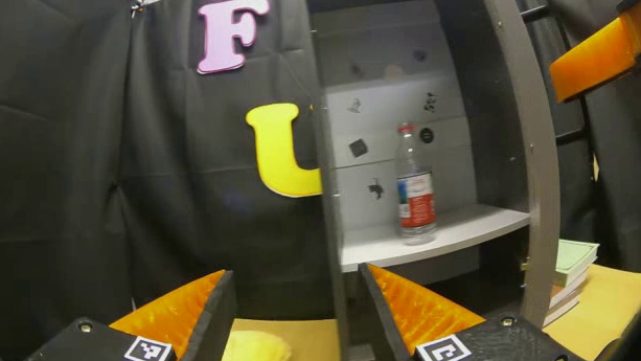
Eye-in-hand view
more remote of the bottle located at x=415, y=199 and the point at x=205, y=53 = point at x=205, y=53
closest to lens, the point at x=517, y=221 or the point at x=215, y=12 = point at x=517, y=221
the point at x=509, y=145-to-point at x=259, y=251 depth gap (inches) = 15.5
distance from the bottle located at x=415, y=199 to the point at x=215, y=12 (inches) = 40.8
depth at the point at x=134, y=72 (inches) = 42.4
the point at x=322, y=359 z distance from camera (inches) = 27.7
